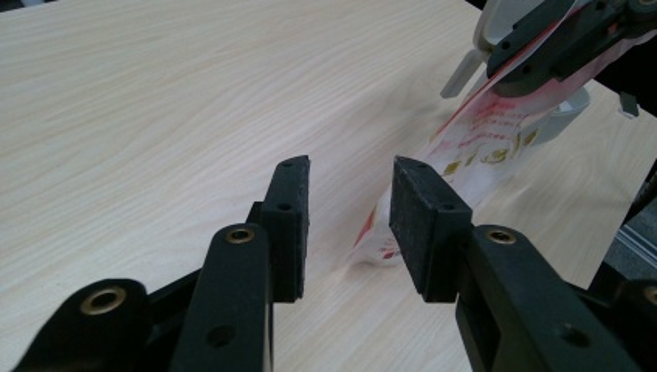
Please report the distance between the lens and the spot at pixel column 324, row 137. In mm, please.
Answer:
Approximately 337 mm
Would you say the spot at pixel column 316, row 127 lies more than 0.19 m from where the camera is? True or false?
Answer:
True
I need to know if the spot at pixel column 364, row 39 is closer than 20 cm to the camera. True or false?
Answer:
False
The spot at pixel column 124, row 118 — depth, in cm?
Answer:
Approximately 30.8 cm
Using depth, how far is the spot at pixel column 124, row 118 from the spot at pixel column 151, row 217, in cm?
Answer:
Approximately 11.0 cm
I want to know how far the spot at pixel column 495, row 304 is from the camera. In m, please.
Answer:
Approximately 0.062 m
